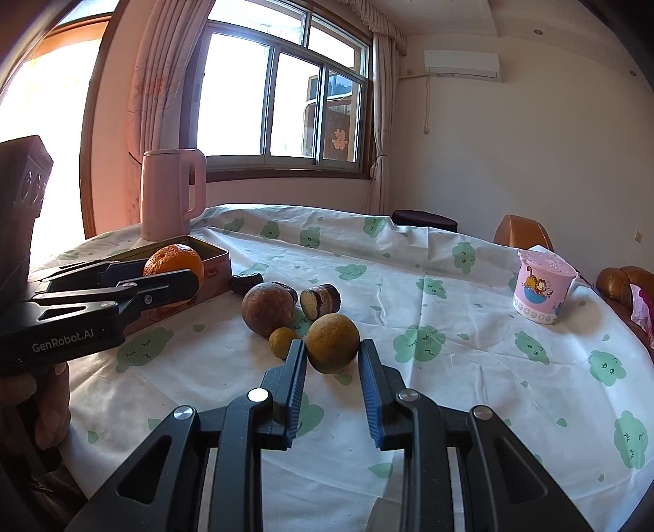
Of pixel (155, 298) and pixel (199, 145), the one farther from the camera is pixel (199, 145).
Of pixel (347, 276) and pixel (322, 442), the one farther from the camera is pixel (347, 276).
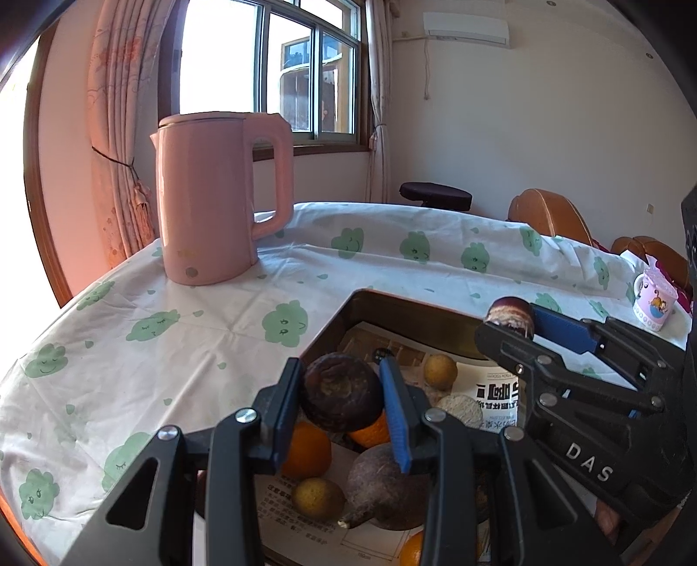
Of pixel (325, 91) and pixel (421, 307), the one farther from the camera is pixel (325, 91).
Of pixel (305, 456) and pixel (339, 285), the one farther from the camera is pixel (339, 285).
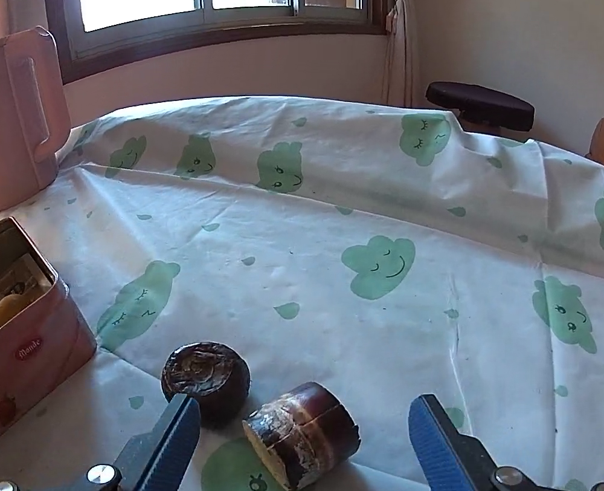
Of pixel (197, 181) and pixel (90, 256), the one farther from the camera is pixel (197, 181).
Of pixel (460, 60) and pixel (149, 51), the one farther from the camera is pixel (460, 60).
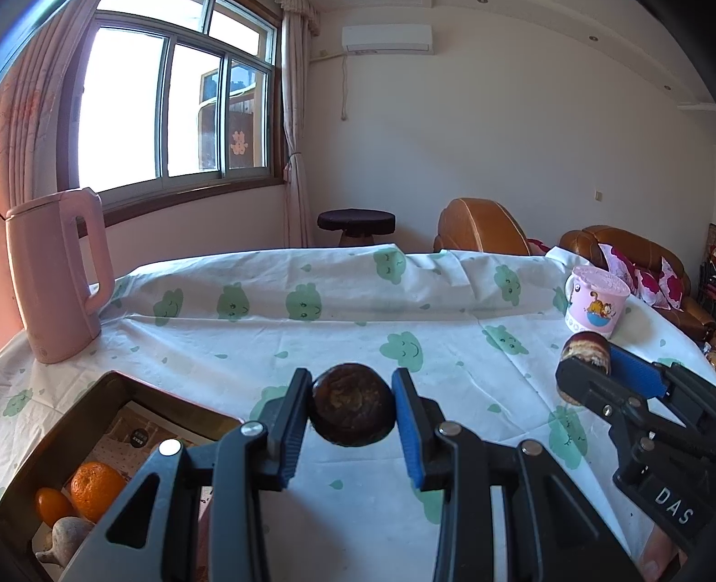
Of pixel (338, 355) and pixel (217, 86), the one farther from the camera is pixel (217, 86).
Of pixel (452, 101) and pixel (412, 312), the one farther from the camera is pixel (452, 101).
